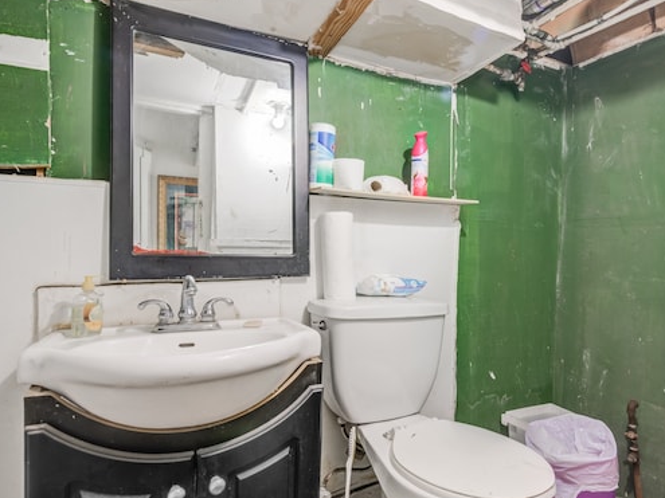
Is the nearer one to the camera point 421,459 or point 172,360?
point 172,360

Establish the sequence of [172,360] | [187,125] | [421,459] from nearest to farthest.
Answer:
[172,360]
[421,459]
[187,125]

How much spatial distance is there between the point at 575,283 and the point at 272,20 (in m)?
1.59

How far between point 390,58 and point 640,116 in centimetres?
101

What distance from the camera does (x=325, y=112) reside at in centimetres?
139

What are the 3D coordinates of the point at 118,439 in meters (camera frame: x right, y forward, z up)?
(-0.40, 0.79, -0.36)

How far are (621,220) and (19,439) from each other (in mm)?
2082

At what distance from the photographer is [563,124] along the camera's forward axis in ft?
5.96

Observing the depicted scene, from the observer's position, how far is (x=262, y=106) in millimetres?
1277

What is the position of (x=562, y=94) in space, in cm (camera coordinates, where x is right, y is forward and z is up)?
(105, 181, 70)

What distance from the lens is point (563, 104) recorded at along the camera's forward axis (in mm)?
1812

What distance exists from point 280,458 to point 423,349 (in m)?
0.56

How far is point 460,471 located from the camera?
0.95 m

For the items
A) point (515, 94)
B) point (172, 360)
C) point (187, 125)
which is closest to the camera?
point (172, 360)

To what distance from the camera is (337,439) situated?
1382 mm

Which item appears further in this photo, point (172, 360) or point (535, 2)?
point (535, 2)

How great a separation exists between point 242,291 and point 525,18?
1.39 meters

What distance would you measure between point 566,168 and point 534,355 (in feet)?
2.80

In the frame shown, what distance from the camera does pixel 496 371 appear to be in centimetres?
169

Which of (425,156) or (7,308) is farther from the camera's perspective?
(425,156)

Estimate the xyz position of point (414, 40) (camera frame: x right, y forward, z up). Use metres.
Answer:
(0.26, 1.30, 0.67)

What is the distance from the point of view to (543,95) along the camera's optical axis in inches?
69.7

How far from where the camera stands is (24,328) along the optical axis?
105 centimetres
